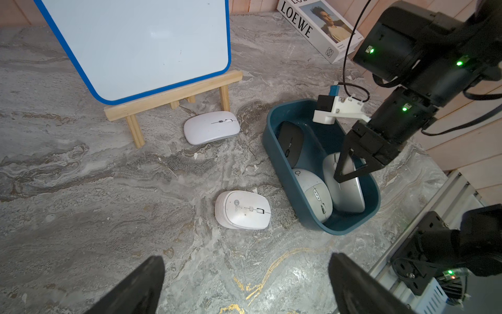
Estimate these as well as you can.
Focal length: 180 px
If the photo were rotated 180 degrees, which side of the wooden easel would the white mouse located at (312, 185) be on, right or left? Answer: left
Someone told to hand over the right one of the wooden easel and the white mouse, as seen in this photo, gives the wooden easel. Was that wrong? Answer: yes
